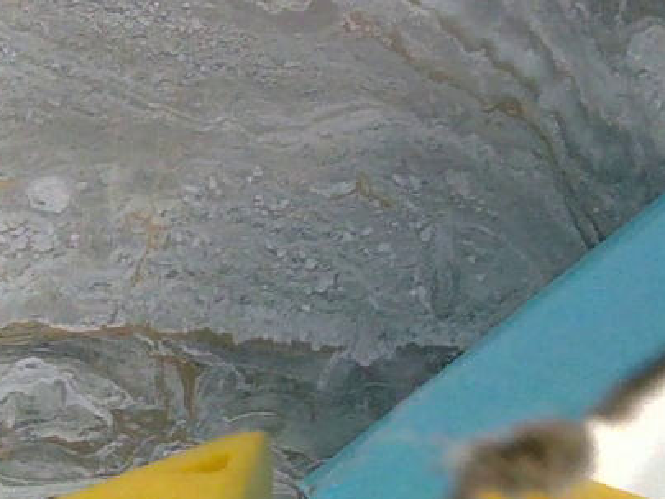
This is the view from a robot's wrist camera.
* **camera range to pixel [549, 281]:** 22.5 cm.
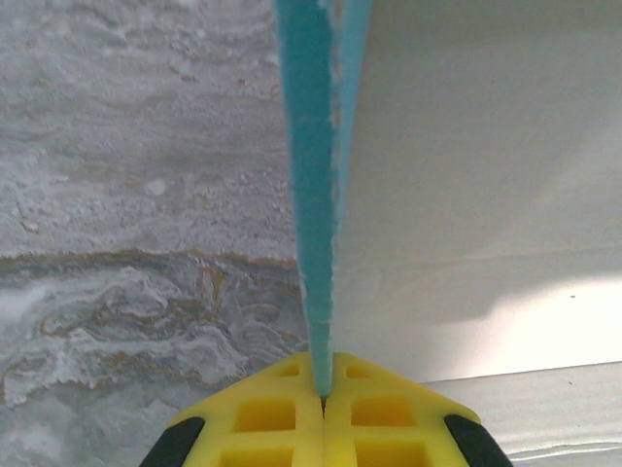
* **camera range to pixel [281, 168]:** 19.5 cm.
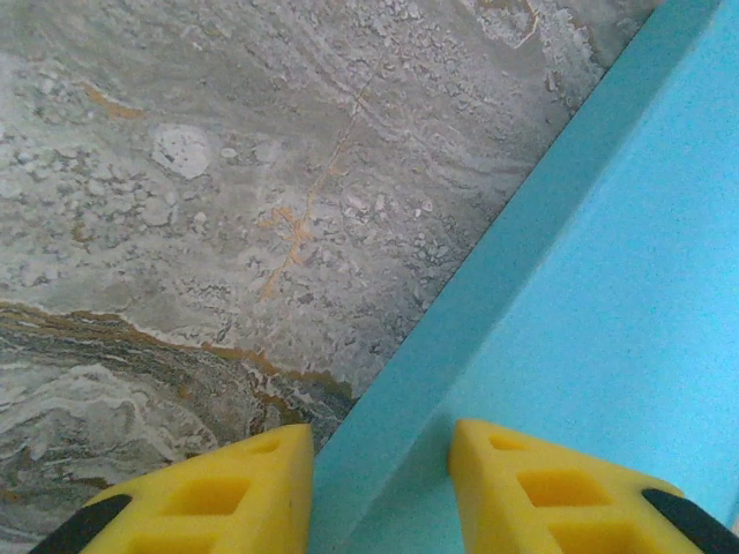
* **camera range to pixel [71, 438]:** 8.3 cm.
